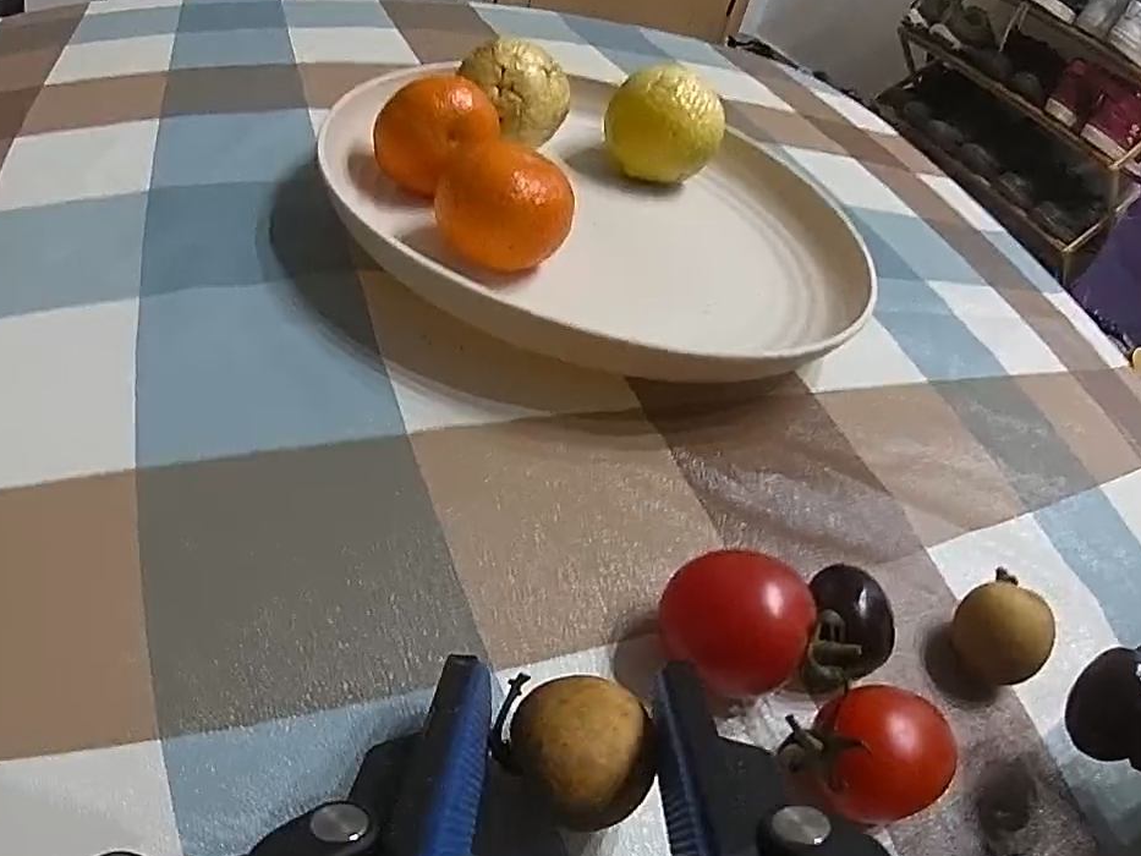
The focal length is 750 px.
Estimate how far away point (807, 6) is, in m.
2.043
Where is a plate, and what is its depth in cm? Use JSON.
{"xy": [786, 319], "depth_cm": 25.1}
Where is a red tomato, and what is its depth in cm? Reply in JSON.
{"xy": [884, 753], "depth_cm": 12.6}
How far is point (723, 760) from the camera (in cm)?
9.6
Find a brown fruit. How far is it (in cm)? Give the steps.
Location: (585, 750)
Edges: (534, 794), (639, 698)
Size in pixels = √((639 - 534)² + (794 - 698)²) = 142 px
Physical size ≈ 2.3 cm
Distance = focal length × physical size / size in pixels = 750 × 2.3 / 142 = 12.1 cm
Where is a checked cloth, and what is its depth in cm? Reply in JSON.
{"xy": [16, 576], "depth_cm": 12.4}
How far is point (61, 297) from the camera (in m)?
0.175
